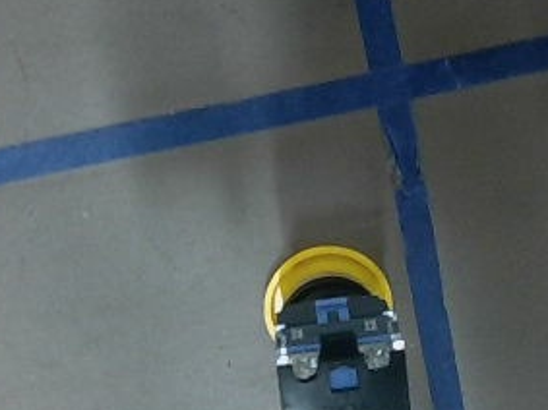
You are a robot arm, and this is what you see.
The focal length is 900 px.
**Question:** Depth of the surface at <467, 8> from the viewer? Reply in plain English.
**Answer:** Somewhere near 254 mm.

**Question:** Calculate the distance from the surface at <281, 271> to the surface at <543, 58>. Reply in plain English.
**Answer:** It comes to 99 mm.

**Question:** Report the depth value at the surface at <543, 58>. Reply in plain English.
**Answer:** 257 mm, roughly.

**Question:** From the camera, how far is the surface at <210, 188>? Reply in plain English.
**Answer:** Estimated at 266 mm.

